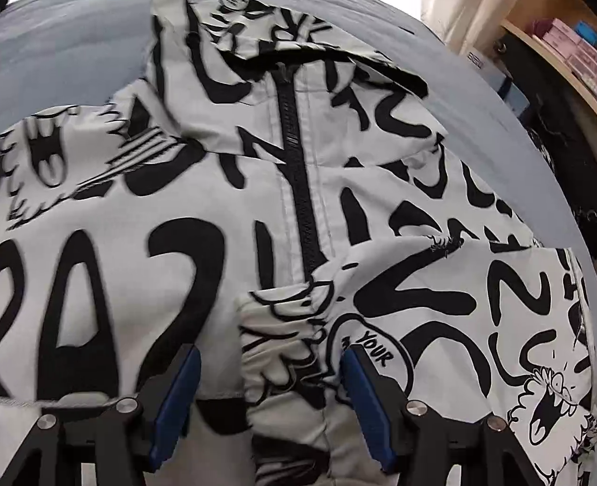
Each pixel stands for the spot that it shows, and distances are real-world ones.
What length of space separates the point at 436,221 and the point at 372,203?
0.049 metres

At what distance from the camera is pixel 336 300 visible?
0.398 ft

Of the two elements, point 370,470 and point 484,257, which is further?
point 484,257

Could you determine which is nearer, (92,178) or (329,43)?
(92,178)

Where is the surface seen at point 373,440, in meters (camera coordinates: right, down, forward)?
(0.024, 0.058, 0.071)

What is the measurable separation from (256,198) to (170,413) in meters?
0.099

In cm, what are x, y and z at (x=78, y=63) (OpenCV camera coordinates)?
(-19.5, -17.9, 17.4)

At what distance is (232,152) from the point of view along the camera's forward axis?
15.0 centimetres

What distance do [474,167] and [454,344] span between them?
18.5 cm

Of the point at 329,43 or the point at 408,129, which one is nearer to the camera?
the point at 408,129

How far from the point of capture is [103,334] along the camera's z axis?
90 mm

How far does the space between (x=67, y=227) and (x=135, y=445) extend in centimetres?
9.9

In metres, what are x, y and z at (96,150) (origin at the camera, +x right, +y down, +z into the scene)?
(-0.106, -0.054, 0.124)

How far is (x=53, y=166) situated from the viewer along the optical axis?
0.111 metres

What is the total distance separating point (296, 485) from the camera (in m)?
0.082

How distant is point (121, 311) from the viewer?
95mm

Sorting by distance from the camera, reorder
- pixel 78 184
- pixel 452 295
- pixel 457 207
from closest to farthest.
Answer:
pixel 78 184 < pixel 452 295 < pixel 457 207

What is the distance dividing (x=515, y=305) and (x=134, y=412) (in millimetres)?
235

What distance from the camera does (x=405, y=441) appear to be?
6.2 cm

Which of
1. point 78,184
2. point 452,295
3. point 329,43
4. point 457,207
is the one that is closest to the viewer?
point 78,184

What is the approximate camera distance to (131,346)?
0.304 ft

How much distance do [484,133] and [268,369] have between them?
0.384 metres

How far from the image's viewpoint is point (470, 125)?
11.71 inches
